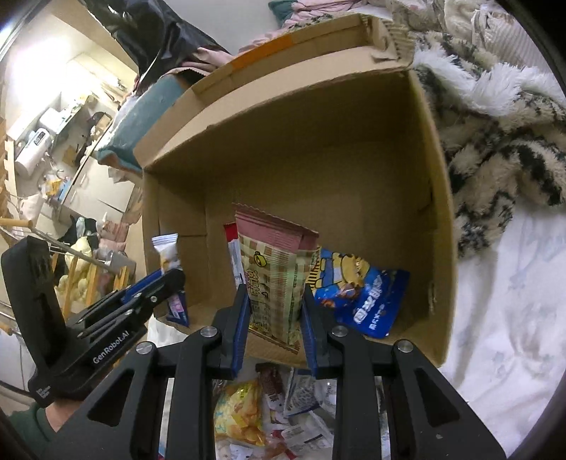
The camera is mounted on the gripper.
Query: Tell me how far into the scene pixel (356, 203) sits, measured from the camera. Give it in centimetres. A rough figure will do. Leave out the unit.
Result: 20
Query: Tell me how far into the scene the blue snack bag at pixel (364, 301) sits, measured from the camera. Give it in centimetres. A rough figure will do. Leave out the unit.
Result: 16
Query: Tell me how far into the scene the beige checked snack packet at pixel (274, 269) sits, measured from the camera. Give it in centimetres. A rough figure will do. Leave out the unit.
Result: 9
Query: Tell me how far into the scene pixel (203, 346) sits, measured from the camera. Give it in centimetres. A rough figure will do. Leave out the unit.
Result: 7
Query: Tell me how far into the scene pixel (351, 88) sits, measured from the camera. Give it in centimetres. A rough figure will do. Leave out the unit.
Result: 11
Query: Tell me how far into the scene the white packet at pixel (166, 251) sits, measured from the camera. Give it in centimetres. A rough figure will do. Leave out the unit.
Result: 17
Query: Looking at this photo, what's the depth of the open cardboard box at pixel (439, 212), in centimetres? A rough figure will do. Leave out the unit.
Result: 10
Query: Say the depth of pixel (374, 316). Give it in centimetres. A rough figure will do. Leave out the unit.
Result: 15
